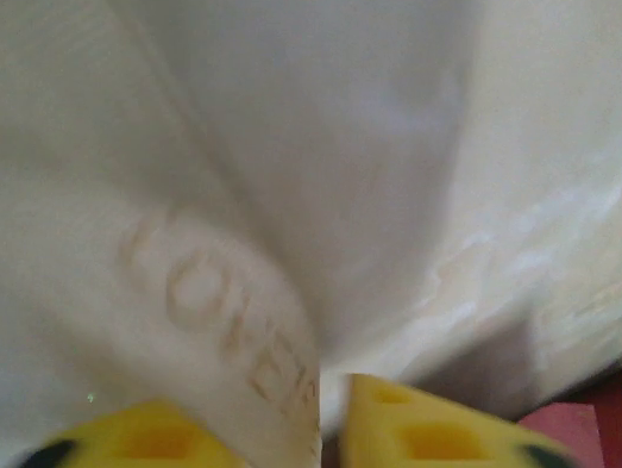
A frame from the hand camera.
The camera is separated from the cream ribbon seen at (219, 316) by 66 millimetres.
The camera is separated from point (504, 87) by 62 millimetres.
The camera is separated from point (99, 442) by 64 millimetres.
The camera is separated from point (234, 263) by 63 millimetres.
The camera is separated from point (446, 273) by 92 millimetres.
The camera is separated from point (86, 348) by 64 millimetres.
